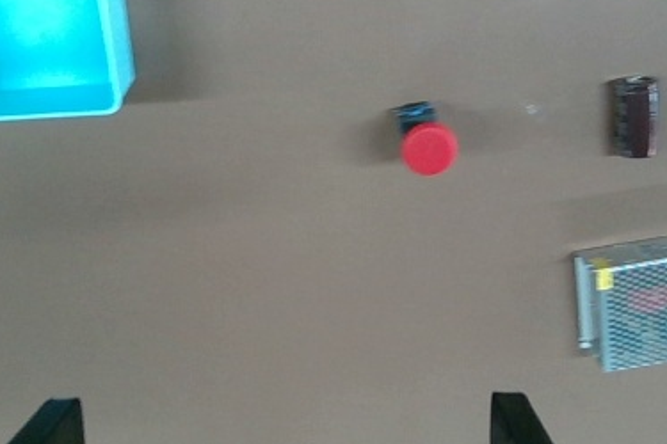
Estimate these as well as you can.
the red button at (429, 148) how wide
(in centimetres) About 4.0 centimetres.
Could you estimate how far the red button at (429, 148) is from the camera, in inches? The camera is 19.8 inches from the red button at (429, 148).
